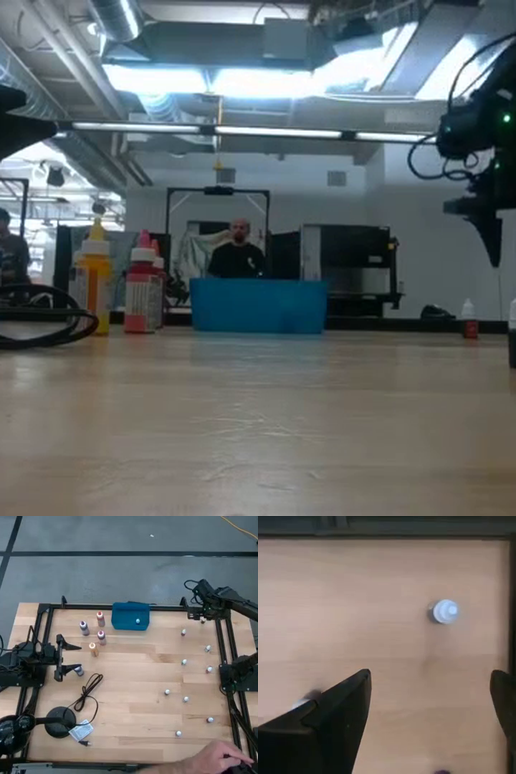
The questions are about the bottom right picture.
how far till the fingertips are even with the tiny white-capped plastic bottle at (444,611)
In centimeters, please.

7.4 cm

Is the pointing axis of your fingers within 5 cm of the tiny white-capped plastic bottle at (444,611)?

Yes

